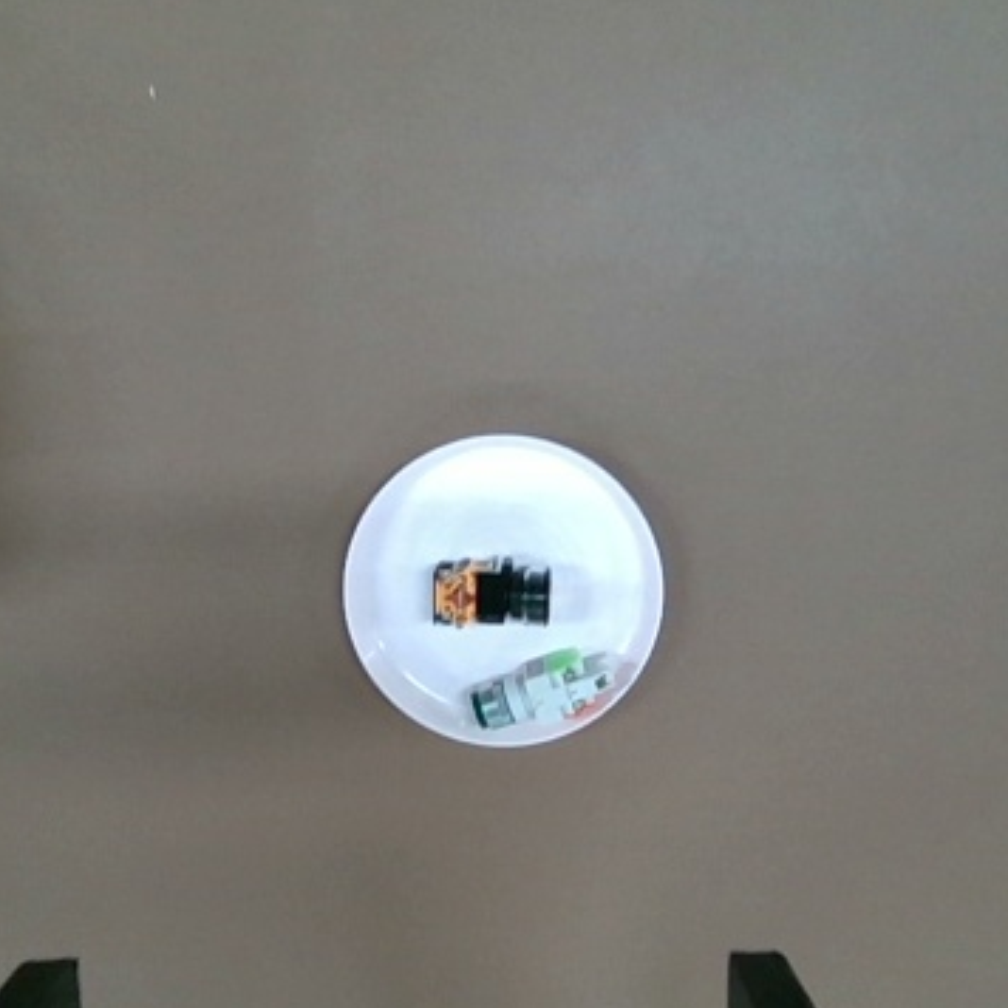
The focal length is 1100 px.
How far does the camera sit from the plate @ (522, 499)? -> 63.6 centimeters
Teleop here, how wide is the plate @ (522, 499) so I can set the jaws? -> 18.5 centimeters
